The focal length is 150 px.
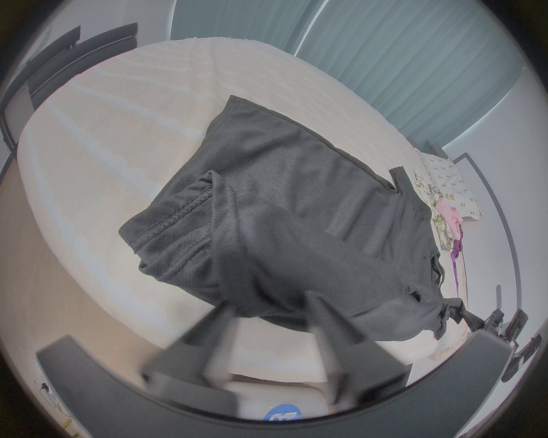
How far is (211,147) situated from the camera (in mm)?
129

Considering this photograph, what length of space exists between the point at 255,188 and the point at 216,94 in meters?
0.187

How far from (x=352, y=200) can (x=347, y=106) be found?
0.500 meters

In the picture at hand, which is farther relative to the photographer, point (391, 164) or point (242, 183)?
point (391, 164)

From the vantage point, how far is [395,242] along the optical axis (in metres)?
0.191

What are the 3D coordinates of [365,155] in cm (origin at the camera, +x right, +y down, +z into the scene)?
(20.7, -14.2, 28.4)

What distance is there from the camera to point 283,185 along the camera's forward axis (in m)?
0.148

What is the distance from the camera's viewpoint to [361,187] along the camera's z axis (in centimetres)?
21.0

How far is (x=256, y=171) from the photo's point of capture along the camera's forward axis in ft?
0.465

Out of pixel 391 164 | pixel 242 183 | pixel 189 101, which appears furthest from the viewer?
pixel 391 164

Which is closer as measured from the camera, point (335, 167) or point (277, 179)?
point (277, 179)

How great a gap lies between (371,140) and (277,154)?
0.381 metres

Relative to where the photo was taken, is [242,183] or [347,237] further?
[347,237]

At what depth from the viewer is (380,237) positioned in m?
0.182

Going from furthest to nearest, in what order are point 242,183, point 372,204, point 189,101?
point 372,204 > point 189,101 > point 242,183

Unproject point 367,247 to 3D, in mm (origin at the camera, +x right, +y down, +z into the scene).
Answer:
(117, 35, 164)

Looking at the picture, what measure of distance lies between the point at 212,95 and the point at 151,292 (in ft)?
0.843

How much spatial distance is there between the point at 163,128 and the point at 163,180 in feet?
0.254

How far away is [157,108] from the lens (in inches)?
5.31

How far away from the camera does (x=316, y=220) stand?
149mm

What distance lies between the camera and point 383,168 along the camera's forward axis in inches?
12.08

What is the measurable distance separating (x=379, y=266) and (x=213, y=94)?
13.60 inches

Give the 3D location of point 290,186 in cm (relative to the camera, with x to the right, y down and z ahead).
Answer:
(1.8, -3.4, 15.2)
